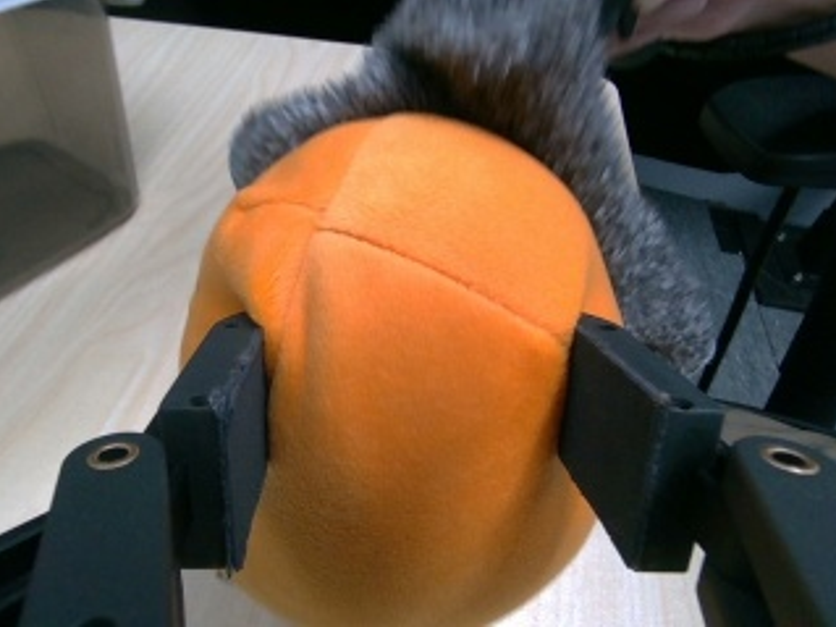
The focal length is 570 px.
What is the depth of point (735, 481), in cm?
6.4
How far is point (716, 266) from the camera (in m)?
1.261
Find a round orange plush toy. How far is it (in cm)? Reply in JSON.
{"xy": [404, 250], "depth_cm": 8.8}
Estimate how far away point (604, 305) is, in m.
0.110
